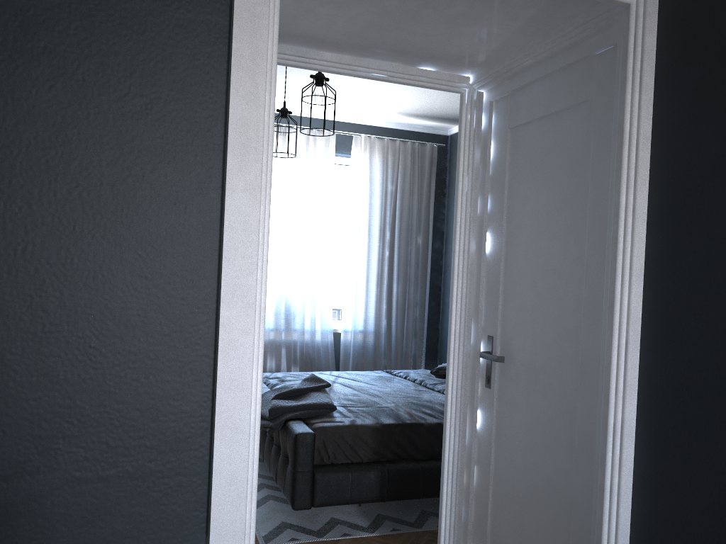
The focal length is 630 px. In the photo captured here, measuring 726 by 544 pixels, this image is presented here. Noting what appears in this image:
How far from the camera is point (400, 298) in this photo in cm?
644

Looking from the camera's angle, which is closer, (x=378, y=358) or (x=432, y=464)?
(x=432, y=464)

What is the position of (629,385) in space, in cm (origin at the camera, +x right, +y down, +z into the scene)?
(73, 28, 172)

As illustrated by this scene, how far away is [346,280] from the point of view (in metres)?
6.26

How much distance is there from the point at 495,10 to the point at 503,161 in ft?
2.14

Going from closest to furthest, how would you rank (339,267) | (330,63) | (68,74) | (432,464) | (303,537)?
(68,74) → (330,63) → (303,537) → (432,464) → (339,267)

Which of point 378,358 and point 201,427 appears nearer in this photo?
point 201,427

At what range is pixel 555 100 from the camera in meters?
2.17

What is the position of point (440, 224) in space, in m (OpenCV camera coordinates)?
(0.84, -0.63, 6.84)

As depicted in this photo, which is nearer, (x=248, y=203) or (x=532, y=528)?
(x=248, y=203)

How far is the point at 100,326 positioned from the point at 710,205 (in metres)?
1.44

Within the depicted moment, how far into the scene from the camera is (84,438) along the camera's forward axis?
51.2 inches

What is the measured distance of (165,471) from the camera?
1.36m

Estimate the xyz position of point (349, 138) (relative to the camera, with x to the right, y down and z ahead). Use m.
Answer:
(-0.14, -1.48, 6.46)

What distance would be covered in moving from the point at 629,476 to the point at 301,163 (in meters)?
4.86

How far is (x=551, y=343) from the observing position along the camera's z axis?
2.15 m

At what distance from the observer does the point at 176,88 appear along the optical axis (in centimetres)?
134

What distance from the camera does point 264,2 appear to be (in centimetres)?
136

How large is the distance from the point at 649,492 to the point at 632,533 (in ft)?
0.47

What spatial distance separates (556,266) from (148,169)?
139cm

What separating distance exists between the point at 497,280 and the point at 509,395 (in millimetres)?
446

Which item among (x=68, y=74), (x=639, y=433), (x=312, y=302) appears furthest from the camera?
(x=312, y=302)

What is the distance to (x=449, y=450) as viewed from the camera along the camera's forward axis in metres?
2.63
